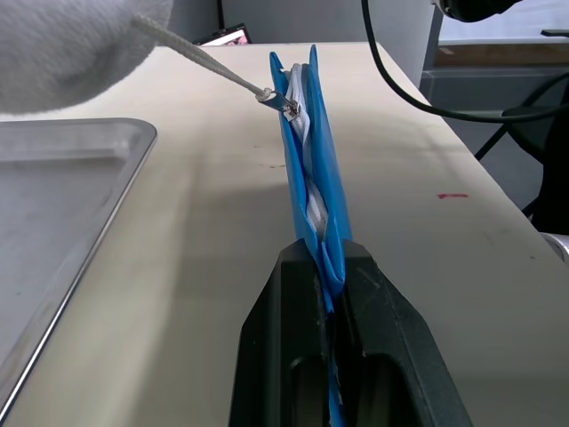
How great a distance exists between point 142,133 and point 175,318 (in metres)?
0.19

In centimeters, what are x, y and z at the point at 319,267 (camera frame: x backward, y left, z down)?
(-7.5, -0.7, 1.2)

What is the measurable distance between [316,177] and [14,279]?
18.9 cm

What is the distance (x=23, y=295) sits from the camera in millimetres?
179

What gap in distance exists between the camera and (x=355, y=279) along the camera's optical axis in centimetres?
7.0

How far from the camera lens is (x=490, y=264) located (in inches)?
7.33

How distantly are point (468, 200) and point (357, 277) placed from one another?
0.644 feet

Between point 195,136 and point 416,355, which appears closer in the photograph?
point 416,355

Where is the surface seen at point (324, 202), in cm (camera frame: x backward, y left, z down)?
(-9.1, -1.0, -0.3)

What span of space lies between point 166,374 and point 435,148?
0.26 meters

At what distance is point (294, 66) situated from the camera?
0.413 ft

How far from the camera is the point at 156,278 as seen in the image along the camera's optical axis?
18.8 centimetres

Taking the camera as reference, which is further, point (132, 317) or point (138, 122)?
point (138, 122)

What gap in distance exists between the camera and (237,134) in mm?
327

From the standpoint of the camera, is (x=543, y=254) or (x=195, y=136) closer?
(x=543, y=254)

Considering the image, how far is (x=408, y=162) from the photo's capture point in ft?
0.91

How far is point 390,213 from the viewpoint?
0.23 m
